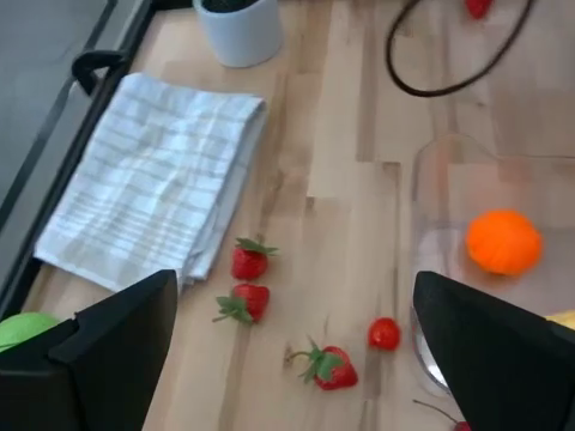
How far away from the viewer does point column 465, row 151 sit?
41.4 cm
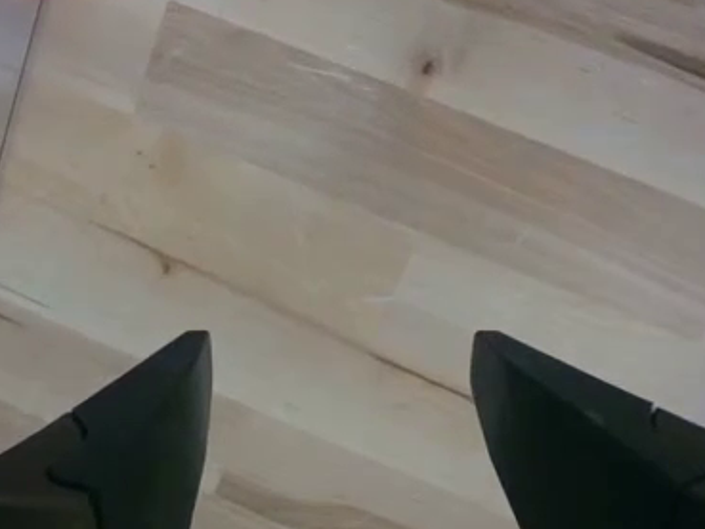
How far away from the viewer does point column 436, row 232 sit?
22.5 cm
